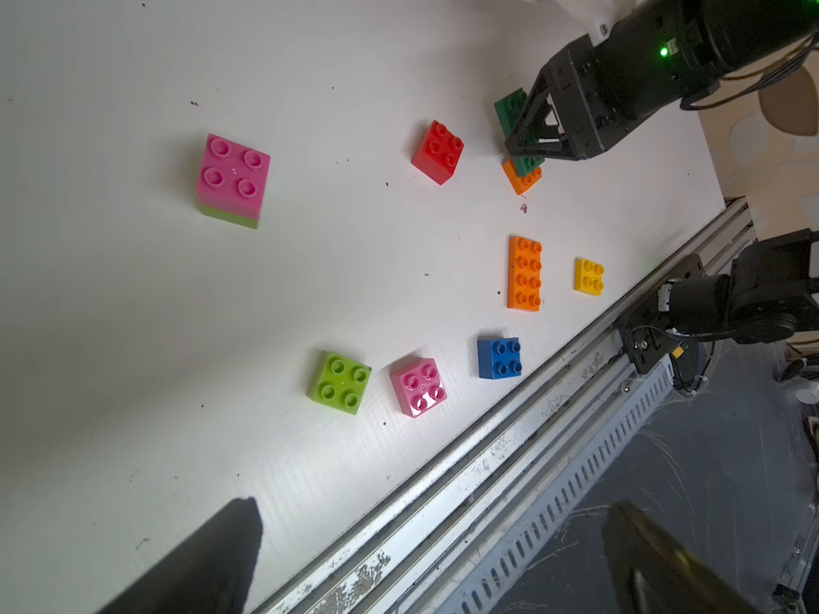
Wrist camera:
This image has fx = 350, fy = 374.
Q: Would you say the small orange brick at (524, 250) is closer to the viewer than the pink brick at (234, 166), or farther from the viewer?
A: Farther
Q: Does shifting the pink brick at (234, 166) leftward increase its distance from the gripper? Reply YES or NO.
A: YES
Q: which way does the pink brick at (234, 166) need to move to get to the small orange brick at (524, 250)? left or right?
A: Right
